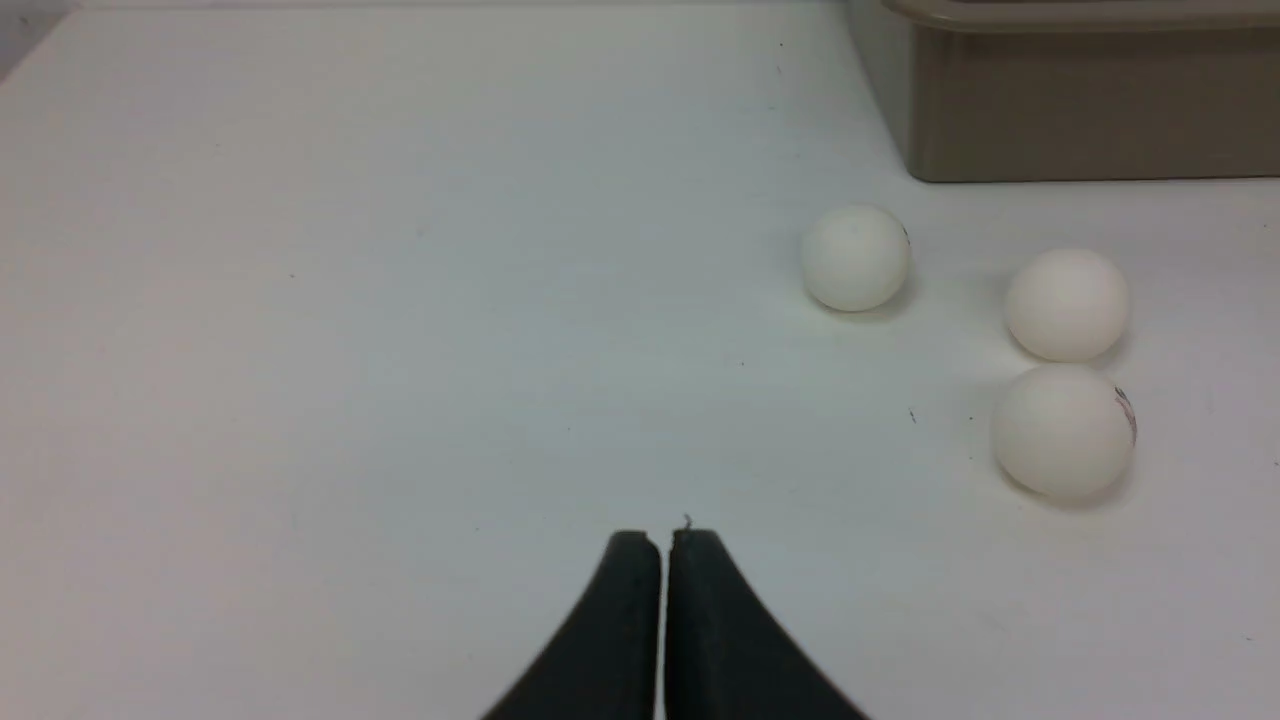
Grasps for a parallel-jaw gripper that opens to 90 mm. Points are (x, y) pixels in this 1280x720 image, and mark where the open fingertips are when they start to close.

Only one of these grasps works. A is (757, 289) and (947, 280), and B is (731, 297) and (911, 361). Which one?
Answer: A

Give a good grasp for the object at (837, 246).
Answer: [[765, 251], [938, 306]]

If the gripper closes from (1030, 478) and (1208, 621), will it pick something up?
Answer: No

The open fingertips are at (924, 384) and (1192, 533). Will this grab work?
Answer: Yes

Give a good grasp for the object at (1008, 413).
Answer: [[961, 371], [1179, 520]]

